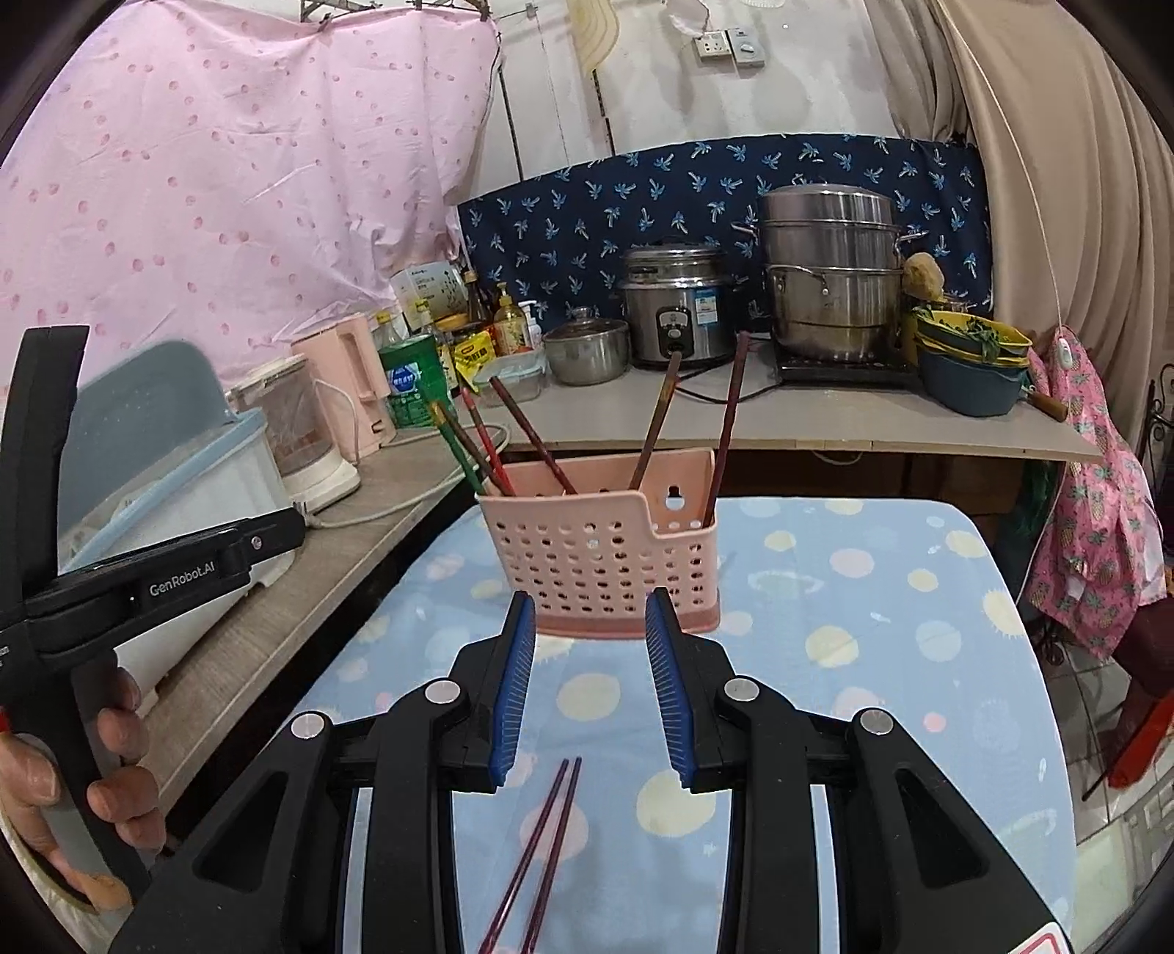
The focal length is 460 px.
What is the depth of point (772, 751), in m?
0.06
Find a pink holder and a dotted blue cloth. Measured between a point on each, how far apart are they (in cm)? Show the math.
Pink holder: at (605, 558), depth ≈ 35.0 cm
Dotted blue cloth: at (844, 661), depth ≈ 30.7 cm
Gap in the image plane ≈ 21.0 cm
Depth gap = 35.0 − 30.7 = 4.3 cm
Distance = √(gap in the image plane² + depth gap²) = √(21.0² + 4.3²) = 21.4 cm
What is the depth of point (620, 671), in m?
0.35
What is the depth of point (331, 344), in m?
0.64
